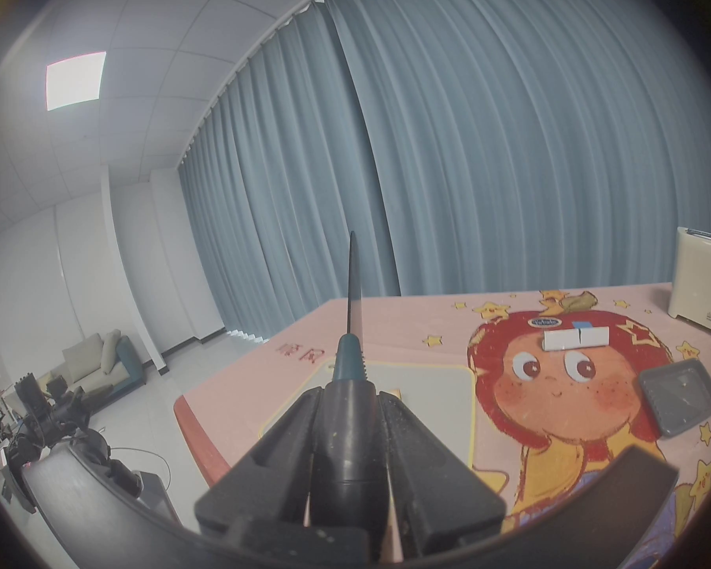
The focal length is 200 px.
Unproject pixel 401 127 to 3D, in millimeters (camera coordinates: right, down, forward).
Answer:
(228, -773, 846)

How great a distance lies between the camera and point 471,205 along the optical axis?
2.674ft

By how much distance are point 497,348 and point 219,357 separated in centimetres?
276.5

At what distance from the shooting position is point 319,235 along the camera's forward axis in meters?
1.335

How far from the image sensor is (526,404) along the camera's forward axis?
168mm

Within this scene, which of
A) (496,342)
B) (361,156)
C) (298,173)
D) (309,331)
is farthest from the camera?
(298,173)

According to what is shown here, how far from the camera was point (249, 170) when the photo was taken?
147.6 cm

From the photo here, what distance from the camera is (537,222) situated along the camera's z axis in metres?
0.684

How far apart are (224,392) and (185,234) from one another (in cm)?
338.1

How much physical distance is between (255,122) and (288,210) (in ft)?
2.696

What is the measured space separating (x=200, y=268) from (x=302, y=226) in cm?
244.0

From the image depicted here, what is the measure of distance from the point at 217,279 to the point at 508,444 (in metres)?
3.120

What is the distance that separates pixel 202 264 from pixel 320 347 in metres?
3.208

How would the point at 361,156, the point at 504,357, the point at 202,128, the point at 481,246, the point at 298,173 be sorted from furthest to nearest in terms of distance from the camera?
the point at 202,128 > the point at 298,173 > the point at 361,156 > the point at 481,246 > the point at 504,357

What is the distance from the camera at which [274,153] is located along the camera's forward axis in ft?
4.239

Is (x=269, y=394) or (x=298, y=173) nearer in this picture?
(x=269, y=394)

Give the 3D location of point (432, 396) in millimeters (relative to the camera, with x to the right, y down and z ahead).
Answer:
(97, 141, 227)

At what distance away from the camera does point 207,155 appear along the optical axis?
1792 millimetres

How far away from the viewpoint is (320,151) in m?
1.098

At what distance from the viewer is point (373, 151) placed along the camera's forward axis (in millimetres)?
915

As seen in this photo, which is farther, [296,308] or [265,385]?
[296,308]

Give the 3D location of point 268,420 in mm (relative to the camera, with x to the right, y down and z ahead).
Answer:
(-124, 195, 243)

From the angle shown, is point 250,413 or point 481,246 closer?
point 250,413
